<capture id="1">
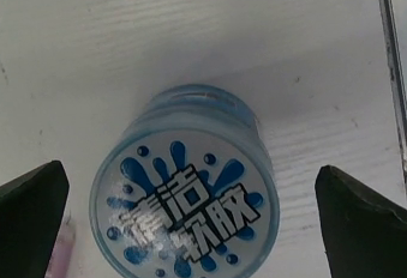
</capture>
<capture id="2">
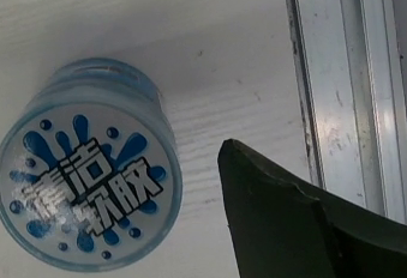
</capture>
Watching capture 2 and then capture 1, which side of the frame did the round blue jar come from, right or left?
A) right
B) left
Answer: B)
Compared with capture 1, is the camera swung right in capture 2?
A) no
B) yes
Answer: B)
